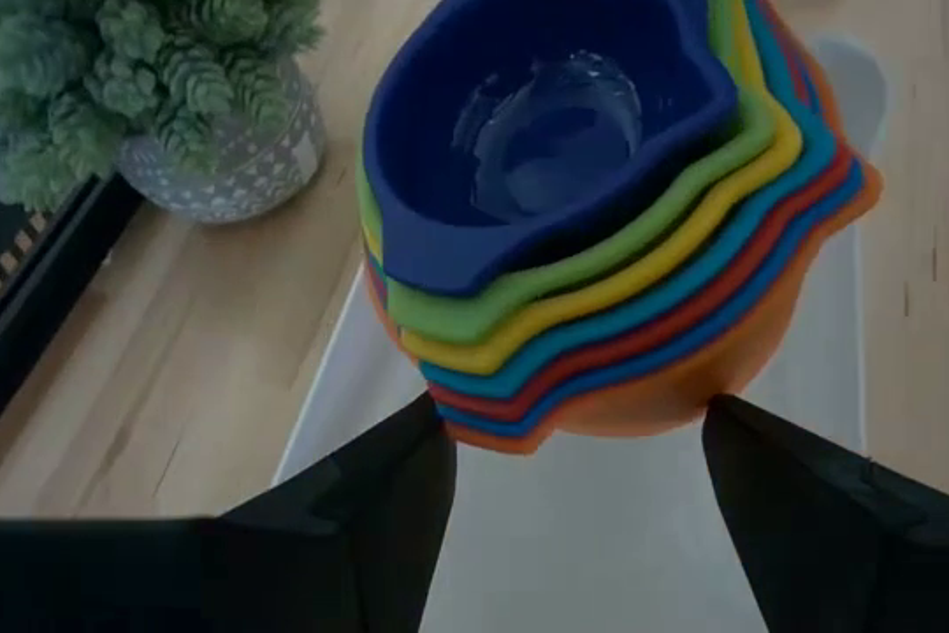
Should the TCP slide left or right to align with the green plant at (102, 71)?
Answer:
Left!
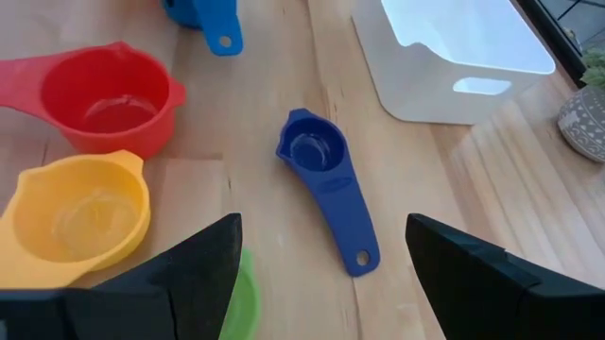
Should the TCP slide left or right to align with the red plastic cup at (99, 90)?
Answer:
Left!
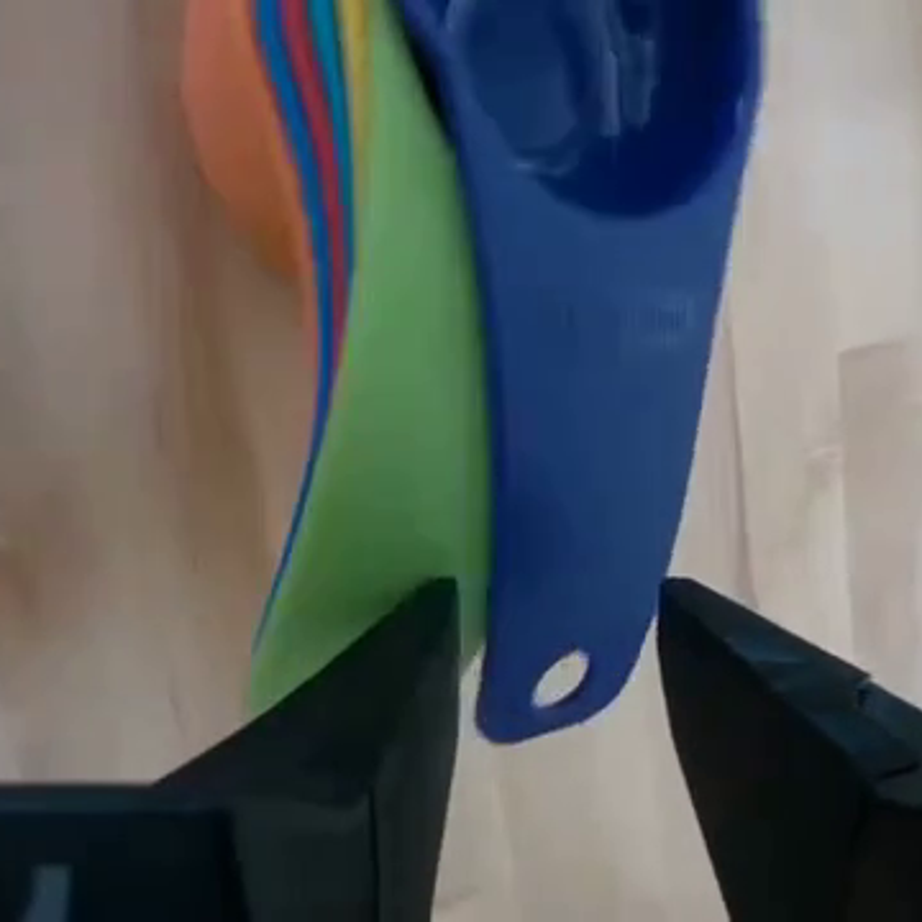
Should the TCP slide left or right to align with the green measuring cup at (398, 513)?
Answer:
Left!
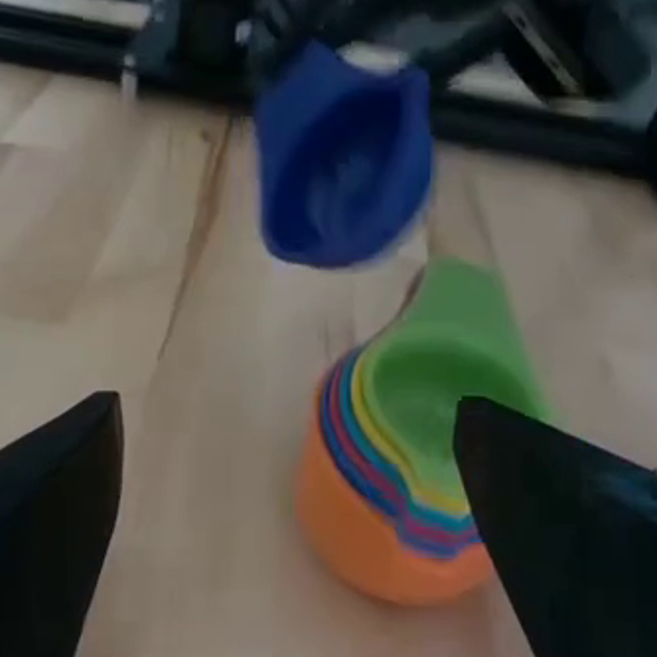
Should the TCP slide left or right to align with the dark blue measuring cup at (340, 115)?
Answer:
Right!
